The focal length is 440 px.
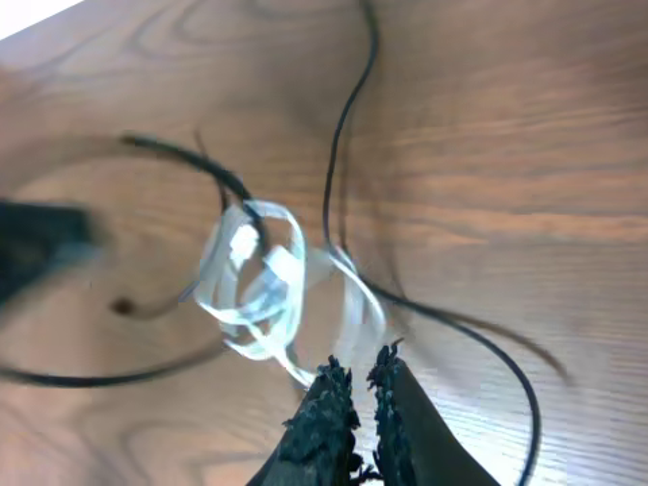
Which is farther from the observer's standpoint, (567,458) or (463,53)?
(463,53)

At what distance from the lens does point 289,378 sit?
0.375 m

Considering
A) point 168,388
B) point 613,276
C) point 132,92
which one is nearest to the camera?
point 613,276

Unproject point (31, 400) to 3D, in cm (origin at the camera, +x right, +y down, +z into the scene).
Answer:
(-38.0, 20.5, 58.9)

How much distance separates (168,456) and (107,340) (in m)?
0.156

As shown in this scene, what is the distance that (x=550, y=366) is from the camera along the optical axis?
0.269m

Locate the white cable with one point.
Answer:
(254, 276)

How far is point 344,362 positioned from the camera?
1.146 feet

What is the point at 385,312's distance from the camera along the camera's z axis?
1.097 ft

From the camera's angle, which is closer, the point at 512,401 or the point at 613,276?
the point at 613,276

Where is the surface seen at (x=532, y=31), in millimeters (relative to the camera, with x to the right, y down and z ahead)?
(147, -149, 298)

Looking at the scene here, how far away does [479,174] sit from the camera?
30.7 cm

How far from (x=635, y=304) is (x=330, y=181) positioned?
0.236 meters

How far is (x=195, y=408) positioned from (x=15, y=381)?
1.151ft

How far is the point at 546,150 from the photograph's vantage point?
0.285 m

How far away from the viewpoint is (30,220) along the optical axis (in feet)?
0.512

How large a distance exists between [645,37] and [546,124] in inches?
2.98

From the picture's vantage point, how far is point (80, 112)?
1.991 ft
